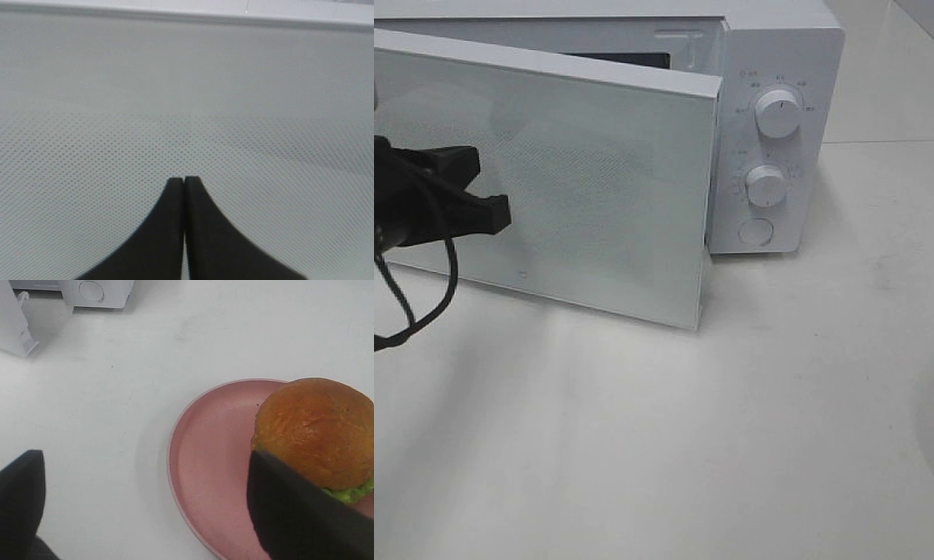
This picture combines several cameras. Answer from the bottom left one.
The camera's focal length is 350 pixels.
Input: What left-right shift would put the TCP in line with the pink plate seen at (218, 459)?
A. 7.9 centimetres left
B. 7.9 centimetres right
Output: B.
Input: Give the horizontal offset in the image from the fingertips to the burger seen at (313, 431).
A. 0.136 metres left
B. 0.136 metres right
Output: B.
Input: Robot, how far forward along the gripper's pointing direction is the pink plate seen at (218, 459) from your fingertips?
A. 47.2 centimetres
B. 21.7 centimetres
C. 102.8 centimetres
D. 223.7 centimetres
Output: B.
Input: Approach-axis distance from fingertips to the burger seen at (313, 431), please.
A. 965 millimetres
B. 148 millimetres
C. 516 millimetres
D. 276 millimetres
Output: B.
